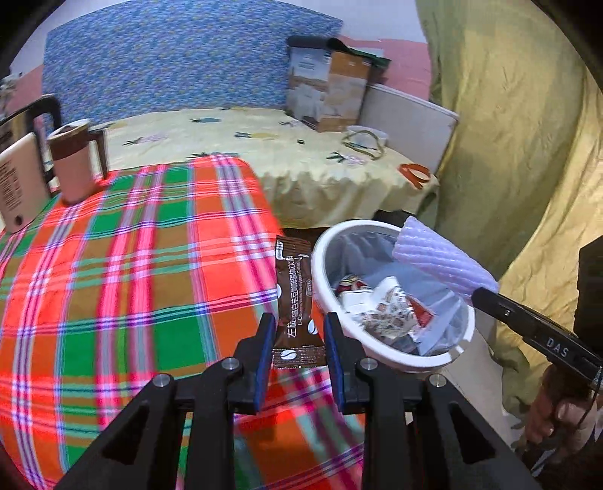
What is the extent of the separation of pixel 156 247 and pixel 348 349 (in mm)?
237

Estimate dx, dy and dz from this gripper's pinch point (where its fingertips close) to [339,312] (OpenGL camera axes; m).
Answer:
(0.040, -0.015, -0.085)

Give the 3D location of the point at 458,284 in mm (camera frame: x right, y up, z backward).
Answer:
(139, -21, -167)

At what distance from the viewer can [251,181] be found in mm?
386

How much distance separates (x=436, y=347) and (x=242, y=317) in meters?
0.268

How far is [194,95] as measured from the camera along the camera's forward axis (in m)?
1.009

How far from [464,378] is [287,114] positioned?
5.742 ft

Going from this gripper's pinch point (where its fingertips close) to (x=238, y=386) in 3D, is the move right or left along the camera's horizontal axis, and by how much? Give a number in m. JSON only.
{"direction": "left", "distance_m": 0.020}

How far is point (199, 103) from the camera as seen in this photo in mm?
1063

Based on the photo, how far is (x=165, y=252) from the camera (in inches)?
9.04

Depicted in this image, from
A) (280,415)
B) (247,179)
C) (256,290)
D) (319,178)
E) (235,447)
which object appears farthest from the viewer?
(319,178)

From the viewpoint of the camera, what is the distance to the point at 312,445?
0.427 ft

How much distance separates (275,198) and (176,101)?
1.050m

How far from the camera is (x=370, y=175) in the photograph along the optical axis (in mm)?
741

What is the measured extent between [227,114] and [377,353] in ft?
4.414

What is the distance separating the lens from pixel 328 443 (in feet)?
0.435

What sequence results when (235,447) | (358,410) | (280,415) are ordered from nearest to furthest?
(358,410) < (235,447) < (280,415)

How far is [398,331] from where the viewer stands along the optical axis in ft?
0.866

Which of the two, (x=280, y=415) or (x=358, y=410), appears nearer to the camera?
(x=358, y=410)

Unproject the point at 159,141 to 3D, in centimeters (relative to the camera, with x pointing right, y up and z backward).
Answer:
(-52.5, 44.9, -68.3)

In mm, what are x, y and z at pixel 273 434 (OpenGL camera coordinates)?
(-18, -124, -132)

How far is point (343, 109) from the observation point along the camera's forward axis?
3.640 feet

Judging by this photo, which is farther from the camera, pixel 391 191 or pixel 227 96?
pixel 227 96

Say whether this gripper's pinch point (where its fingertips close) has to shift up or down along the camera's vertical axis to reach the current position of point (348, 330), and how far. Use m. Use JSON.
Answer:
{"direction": "down", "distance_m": 0.030}

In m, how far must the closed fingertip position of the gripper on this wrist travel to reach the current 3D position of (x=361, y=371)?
0.062

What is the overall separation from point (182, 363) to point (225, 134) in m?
0.907

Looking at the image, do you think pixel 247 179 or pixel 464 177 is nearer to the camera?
pixel 247 179
